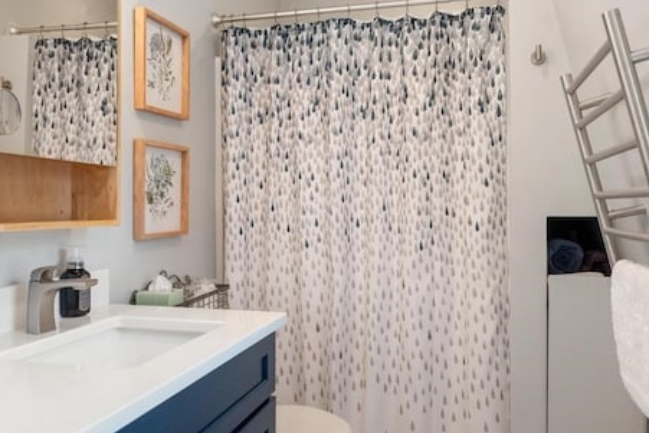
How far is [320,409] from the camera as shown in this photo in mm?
2391

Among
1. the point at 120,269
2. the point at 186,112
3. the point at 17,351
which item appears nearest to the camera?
the point at 17,351

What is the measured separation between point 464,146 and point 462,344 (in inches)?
29.1

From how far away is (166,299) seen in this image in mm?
1902

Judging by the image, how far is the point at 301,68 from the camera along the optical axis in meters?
2.41

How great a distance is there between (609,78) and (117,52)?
52.1 inches

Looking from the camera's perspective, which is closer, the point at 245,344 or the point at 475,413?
the point at 245,344

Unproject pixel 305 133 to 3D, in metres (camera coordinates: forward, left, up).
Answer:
(2.40, 0.08, 0.34)

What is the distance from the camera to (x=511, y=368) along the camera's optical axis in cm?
214

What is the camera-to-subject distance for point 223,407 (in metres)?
1.33

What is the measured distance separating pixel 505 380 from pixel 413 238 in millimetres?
609

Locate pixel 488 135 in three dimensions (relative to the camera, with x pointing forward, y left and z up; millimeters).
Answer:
(2212, -599, 296)

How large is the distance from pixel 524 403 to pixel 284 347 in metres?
0.94

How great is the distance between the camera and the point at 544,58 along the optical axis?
6.76ft

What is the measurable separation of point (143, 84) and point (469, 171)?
3.94 ft

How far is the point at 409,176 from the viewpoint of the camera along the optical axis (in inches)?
90.6

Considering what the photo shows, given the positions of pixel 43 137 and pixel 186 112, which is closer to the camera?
pixel 43 137

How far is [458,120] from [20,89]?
1494mm

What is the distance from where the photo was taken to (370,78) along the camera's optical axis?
2325 mm

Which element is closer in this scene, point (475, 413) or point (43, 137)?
point (43, 137)

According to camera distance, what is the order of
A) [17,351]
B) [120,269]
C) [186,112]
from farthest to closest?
[186,112]
[120,269]
[17,351]

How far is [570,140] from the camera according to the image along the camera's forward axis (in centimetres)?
206

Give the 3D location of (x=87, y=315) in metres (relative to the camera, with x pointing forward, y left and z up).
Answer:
(1.62, 0.64, -0.27)
